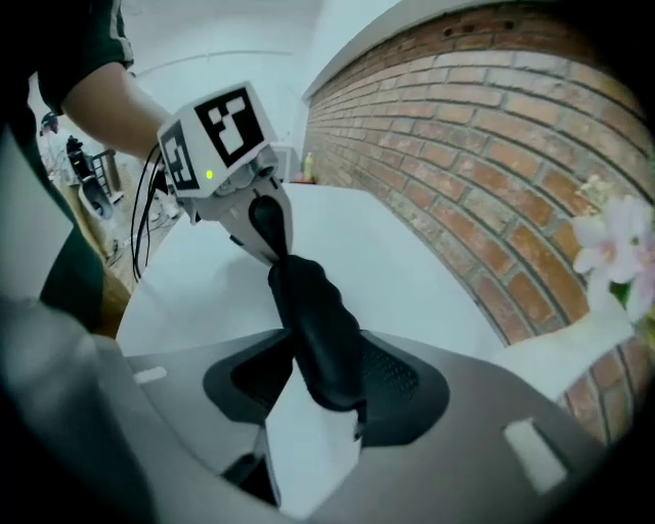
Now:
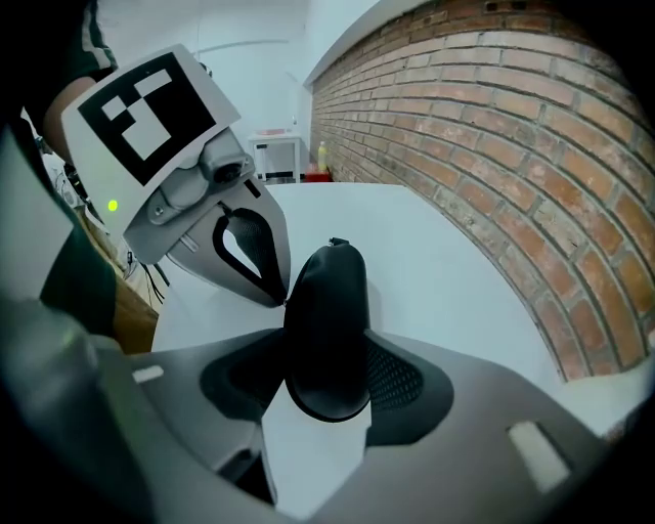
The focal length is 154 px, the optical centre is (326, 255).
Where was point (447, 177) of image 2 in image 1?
[397, 182]
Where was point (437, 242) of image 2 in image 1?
[377, 229]
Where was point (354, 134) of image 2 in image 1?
[336, 147]
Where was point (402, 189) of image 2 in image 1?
[365, 194]
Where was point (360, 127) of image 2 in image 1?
[341, 141]
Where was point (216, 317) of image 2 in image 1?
[196, 255]
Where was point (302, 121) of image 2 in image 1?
[296, 132]
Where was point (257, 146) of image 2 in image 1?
hidden
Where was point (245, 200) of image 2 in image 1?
moved
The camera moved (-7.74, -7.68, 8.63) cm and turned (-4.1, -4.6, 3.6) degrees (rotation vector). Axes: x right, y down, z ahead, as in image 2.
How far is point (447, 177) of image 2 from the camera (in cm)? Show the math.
Same point in image 1: (397, 182)
Lens distortion: too large to triangulate
Estimated depth ≈ 33.3 cm
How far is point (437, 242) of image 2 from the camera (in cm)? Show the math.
Same point in image 1: (377, 229)
Lens distortion: too large to triangulate
Estimated depth ≈ 28.6 cm
